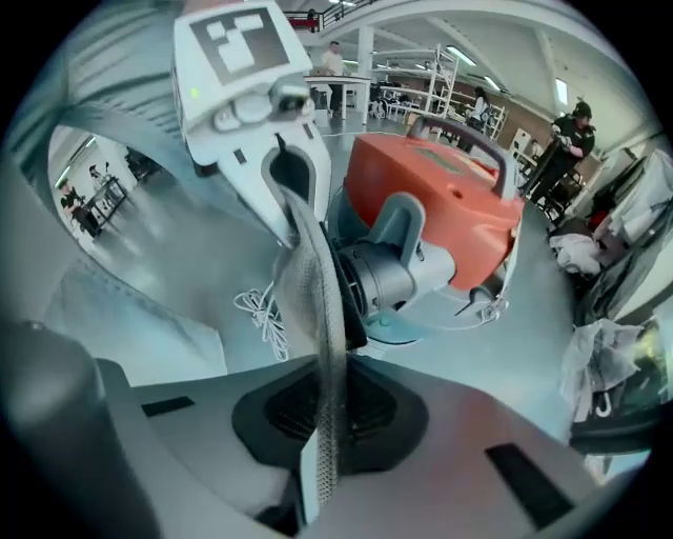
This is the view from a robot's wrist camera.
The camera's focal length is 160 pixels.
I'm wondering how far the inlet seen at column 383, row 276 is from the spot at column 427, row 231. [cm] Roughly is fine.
5 centimeters

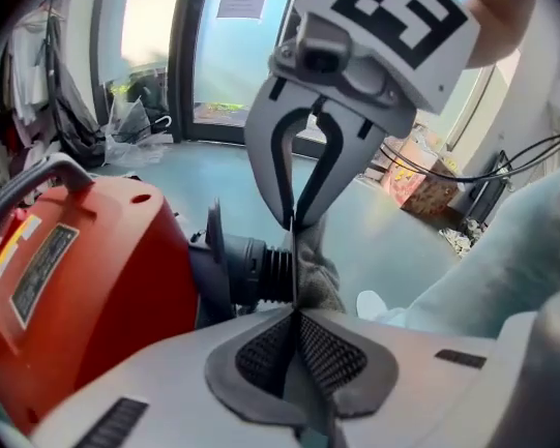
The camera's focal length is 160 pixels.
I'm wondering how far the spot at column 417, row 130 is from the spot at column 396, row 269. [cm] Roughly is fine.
134 centimeters

